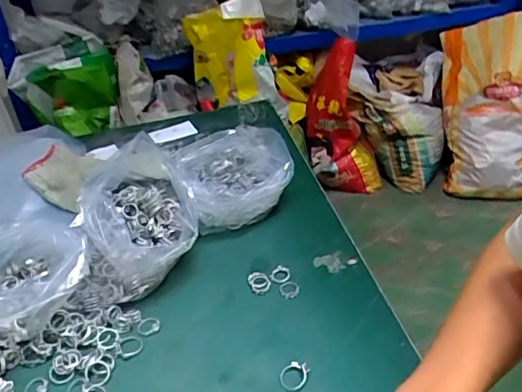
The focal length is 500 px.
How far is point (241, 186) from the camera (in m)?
0.619
